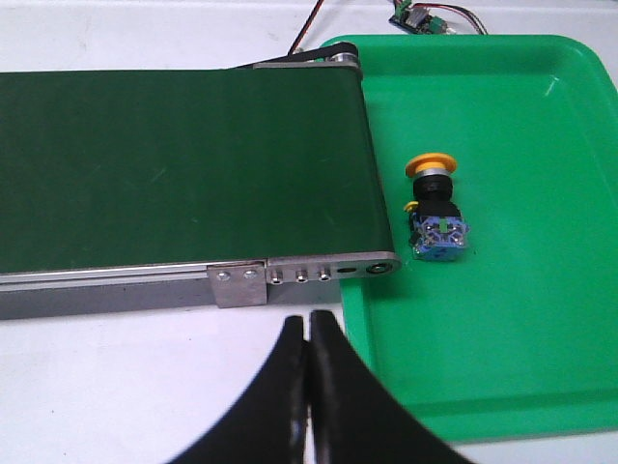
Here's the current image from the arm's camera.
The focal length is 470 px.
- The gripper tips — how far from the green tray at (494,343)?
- 24.0 centimeters
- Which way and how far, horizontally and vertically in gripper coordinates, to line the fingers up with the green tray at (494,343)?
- right by 12.4 centimeters, then down by 11.7 centimeters
